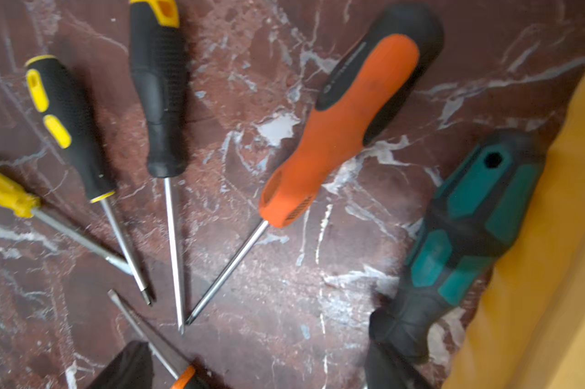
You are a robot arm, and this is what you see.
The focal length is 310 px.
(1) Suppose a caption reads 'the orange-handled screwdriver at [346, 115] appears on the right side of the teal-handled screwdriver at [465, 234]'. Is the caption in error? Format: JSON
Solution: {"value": "yes"}
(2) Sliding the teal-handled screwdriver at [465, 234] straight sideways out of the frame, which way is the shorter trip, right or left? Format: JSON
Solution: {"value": "right"}
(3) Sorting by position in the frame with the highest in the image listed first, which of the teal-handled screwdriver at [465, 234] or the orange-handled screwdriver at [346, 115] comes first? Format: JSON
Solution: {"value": "the orange-handled screwdriver"}
